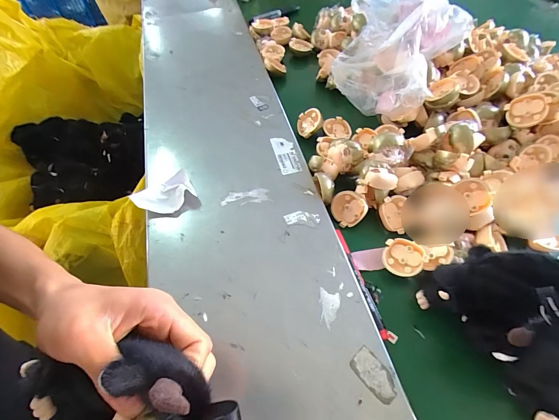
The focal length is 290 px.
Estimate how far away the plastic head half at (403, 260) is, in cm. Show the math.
Edges: (381, 257), (425, 257)
Real size ~ 5.6 cm
Size in the image = 425 - 381 = 44 px
Depth = focal length * real size / size in the image = 290 * 5.6 / 44 = 36.9 cm
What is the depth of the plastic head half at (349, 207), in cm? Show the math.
Edges: (330, 209), (368, 209)
Real size ~ 5.4 cm
Size in the image = 368 - 330 = 38 px
Depth = focal length * real size / size in the image = 290 * 5.4 / 38 = 41.2 cm
